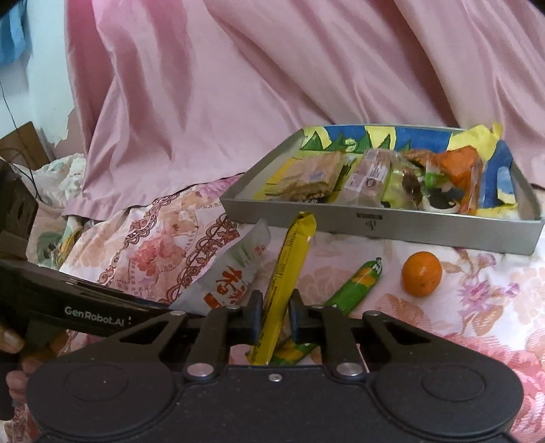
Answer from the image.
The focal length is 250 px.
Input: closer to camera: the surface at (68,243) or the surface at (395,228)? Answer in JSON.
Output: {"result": "surface at (395,228)"}
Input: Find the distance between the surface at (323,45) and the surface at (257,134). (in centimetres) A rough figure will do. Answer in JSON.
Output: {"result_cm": 23}
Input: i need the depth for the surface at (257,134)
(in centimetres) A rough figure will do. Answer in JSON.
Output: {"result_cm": 50}
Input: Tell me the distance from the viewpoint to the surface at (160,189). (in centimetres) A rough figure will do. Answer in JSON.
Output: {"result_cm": 47}
